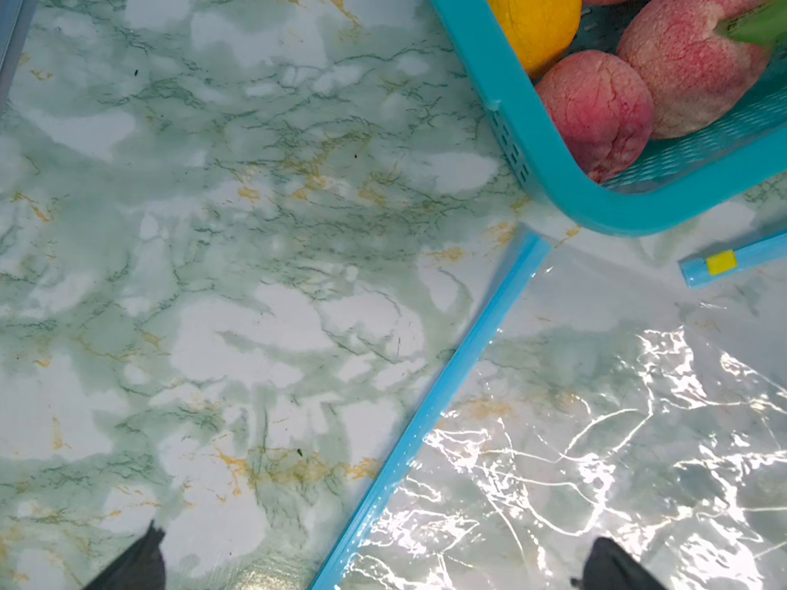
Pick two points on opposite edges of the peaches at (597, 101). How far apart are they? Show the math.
Actual size ≈ 5.5 cm
Endpoints: (571, 56), (633, 161)
Size in pixels = √((633 - 571)² + (161 - 56)²) = 122 px
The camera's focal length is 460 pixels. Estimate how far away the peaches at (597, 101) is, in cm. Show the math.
Depth = focal length · actual size / size in pixels = 460 · 5.5 / 122 = 20.7 cm
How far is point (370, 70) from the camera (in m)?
0.274
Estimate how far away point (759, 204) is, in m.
0.262
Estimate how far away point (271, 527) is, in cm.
25.0
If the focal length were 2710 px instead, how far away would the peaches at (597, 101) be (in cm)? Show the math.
Depth = focal length · actual size / size in pixels = 2710 · 5.5 / 122 = 122.2 cm
